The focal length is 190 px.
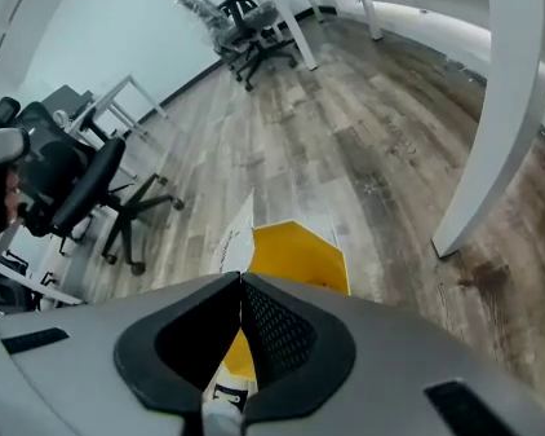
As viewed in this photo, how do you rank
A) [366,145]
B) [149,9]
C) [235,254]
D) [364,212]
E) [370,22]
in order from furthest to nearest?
[149,9], [370,22], [366,145], [364,212], [235,254]

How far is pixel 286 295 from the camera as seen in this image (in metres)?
0.093

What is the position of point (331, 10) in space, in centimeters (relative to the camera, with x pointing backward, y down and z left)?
(-140.4, -216.6, -75.1)

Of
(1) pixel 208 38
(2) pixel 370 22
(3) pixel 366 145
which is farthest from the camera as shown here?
(1) pixel 208 38

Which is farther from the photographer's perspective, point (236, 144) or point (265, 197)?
point (236, 144)

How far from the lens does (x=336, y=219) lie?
1.889 ft

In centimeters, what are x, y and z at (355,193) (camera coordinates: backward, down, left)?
(-58.0, -6.8, -25.3)

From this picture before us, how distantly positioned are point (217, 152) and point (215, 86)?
1.341 meters

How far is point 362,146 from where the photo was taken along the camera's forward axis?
63.7cm

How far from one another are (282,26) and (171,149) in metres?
2.231

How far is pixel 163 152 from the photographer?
1.510m

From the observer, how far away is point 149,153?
5.594 feet

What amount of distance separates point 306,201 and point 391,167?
28.8 centimetres

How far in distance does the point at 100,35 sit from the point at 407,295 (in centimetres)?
381.1

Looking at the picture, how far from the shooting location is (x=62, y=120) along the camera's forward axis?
0.829m

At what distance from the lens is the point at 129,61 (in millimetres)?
1763

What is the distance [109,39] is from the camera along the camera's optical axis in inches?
55.30

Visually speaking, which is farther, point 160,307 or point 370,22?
point 370,22

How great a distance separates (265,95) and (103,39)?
108.95 inches

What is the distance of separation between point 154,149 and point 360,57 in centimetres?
194.7

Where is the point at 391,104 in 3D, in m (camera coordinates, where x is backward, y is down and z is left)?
(-0.648, -0.422, -0.491)

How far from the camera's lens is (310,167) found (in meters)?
0.701

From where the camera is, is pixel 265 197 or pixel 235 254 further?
pixel 265 197
